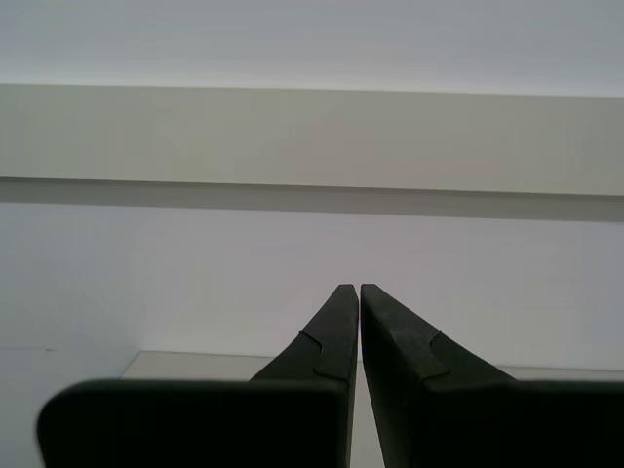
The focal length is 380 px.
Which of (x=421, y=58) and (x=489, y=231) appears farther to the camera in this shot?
(x=489, y=231)

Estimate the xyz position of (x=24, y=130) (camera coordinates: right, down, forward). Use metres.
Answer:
(-0.361, -0.132, 0.468)

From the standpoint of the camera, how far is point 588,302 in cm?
57.7

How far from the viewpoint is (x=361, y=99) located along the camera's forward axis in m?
0.450

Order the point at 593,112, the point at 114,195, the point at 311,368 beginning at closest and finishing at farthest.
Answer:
the point at 311,368 < the point at 593,112 < the point at 114,195

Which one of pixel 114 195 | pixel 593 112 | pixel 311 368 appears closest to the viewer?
pixel 311 368

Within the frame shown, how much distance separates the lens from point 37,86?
45.1 cm

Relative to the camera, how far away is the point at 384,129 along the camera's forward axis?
1.512 feet

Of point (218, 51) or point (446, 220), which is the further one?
point (446, 220)

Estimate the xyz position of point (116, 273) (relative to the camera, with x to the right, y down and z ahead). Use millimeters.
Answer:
(-301, 53, 568)

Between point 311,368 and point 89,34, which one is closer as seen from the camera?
point 311,368

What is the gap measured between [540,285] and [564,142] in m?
0.215

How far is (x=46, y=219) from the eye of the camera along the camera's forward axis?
0.542m

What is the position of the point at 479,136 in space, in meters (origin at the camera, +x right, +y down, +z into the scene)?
(0.194, -0.123, 0.463)

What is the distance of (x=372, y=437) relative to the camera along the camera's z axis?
0.474m

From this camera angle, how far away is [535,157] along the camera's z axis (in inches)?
18.65

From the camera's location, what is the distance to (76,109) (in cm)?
45.9

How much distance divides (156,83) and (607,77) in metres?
0.567

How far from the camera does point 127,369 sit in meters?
0.579

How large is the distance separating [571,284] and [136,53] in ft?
2.229

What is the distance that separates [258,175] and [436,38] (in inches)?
10.82

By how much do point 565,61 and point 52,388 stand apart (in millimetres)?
895

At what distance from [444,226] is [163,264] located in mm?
410
